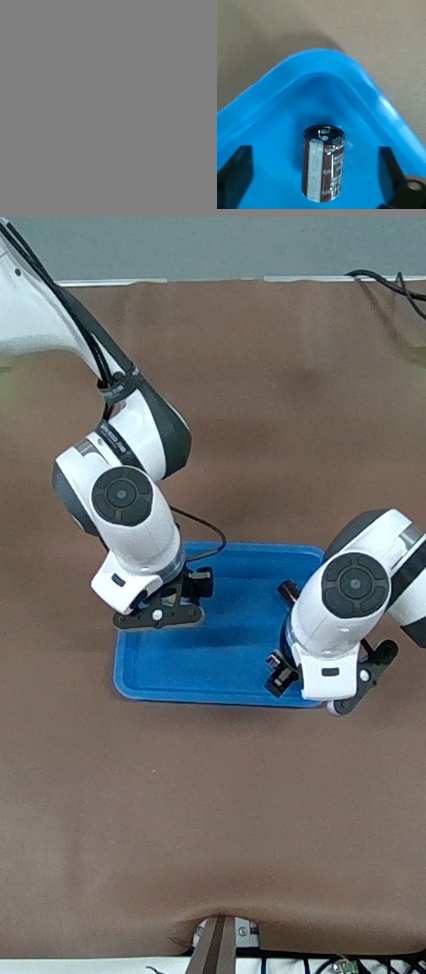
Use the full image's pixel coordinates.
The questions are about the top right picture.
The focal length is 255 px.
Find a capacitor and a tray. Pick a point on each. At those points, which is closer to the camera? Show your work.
Capacitor: pixel (323, 163), depth ≈ 17.5 cm
Tray: pixel (335, 65), depth ≈ 15.3 cm
Compare the depths: 15.3 < 17.5
Closer: tray
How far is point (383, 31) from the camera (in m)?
0.182
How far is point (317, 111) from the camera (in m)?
0.192
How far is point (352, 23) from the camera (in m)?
0.180
